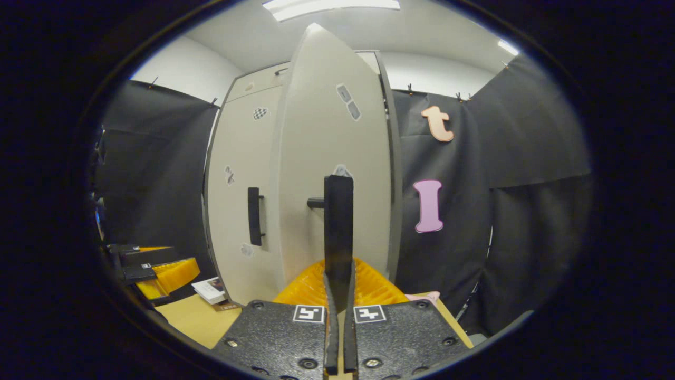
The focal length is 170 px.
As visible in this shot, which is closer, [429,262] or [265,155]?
[265,155]

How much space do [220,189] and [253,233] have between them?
0.180m

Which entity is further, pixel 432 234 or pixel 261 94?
pixel 432 234

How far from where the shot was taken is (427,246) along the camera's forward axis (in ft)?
2.648

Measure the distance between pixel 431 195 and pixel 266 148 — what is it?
31.62 inches

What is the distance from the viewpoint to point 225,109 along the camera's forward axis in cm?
39.1

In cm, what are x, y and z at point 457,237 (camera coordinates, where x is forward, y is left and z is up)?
(76.8, -68.9, -28.2)

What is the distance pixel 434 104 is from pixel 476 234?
37.38 inches

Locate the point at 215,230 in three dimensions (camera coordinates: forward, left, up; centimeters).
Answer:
(38.5, 35.6, -11.9)

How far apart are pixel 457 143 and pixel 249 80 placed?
42.63 inches

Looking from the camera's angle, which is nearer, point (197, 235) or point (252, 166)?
point (252, 166)

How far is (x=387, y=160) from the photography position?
1.003ft

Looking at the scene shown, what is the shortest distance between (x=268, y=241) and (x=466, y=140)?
1.136 m

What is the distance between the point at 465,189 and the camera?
0.763 metres

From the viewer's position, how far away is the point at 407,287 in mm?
828

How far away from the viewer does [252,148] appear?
0.369 m

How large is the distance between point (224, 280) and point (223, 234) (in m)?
0.211

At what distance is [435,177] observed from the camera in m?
0.802

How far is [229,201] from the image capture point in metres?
0.376

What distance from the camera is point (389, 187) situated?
1.006 feet

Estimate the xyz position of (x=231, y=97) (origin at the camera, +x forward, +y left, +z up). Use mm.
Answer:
(392, 362, 370)
